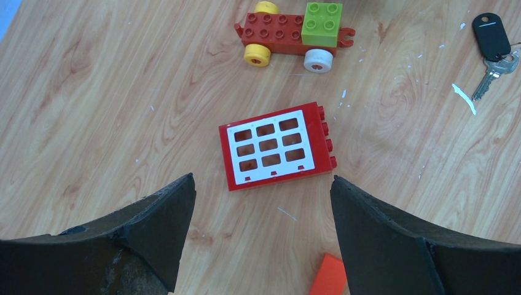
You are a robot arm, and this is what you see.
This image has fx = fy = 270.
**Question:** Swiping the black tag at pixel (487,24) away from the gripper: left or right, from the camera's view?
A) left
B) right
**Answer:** B

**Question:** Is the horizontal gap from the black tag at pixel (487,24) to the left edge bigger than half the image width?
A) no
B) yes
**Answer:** B

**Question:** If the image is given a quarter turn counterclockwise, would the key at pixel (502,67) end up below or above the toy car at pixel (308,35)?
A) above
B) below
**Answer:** A

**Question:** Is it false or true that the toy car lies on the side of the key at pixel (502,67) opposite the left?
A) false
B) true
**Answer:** A

